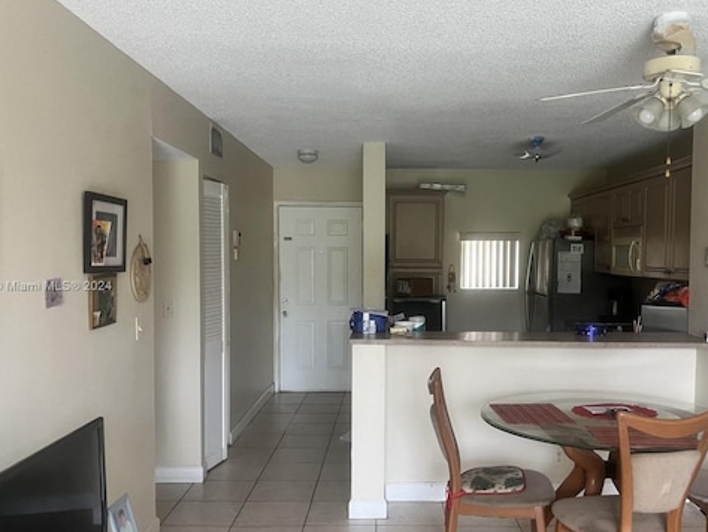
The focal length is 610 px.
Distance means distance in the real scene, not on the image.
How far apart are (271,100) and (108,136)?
1.11 metres

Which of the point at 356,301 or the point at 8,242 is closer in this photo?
the point at 8,242

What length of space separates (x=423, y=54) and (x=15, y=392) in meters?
1.98

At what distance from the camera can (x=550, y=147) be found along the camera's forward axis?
4.64 metres

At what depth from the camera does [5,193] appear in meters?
1.94

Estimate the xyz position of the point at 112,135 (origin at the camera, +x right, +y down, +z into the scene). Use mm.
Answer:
(-999, -542, 2660)

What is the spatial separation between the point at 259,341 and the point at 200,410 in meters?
1.72

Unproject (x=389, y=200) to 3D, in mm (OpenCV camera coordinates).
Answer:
(339, -614, 5840)

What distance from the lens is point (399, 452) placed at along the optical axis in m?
3.61

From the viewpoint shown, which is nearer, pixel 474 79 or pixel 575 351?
pixel 474 79

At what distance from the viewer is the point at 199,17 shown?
2302mm

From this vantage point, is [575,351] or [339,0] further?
[575,351]

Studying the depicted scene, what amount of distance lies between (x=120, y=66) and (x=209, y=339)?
197 cm

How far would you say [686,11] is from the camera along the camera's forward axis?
2.10 meters

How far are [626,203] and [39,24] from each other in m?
4.10

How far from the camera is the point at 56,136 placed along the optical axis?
2223mm

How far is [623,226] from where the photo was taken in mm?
4751

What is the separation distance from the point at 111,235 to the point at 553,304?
3.89 m

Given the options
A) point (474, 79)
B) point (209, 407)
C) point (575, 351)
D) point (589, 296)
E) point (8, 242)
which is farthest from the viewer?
point (589, 296)

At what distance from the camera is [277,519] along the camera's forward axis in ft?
11.0

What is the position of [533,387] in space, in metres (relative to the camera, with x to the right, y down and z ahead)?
(1.06, 0.72, 3.54)

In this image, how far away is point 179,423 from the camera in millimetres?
3938

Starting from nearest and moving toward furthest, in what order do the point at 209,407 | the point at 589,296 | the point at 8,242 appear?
the point at 8,242 < the point at 209,407 < the point at 589,296
